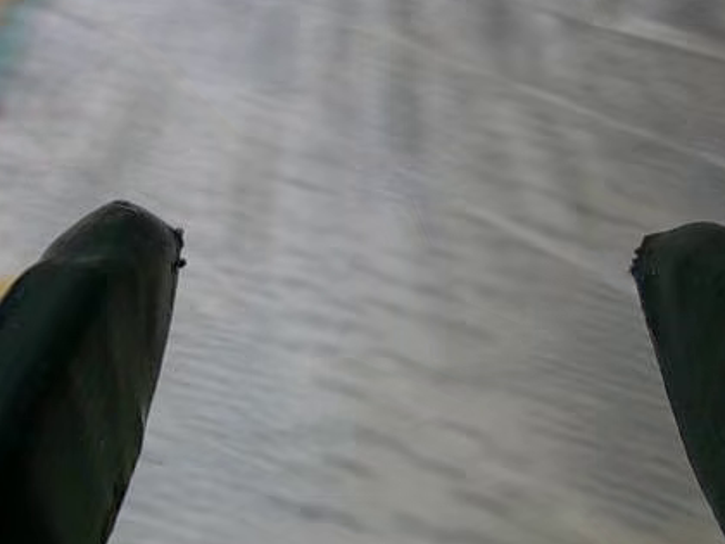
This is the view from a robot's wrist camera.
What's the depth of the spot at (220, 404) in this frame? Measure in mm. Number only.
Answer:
268
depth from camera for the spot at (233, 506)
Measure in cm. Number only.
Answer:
24.2
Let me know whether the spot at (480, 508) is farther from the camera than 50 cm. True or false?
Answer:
False.
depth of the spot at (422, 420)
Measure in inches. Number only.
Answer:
10.2
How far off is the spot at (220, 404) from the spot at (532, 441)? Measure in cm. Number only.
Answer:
11.5
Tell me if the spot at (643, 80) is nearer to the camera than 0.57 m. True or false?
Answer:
True.
